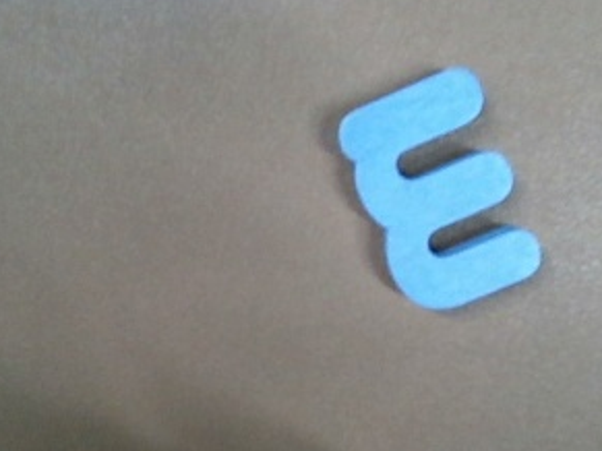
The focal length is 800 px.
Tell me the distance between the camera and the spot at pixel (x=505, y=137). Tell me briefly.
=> 0.139 meters.
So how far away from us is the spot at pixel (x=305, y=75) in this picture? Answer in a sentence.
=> That's 0.138 meters.
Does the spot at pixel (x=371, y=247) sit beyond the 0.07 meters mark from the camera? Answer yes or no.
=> Yes
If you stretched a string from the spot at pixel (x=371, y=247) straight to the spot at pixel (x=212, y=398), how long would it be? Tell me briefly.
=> roughly 0.040 meters
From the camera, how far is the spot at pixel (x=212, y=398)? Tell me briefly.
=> Estimated at 0.144 meters.
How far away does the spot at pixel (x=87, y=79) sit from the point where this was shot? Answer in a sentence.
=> The camera is 0.139 meters from the spot at pixel (x=87, y=79).
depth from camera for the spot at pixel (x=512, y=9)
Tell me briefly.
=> Approximately 0.137 meters.
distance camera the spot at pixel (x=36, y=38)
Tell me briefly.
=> Looks like 0.139 meters.
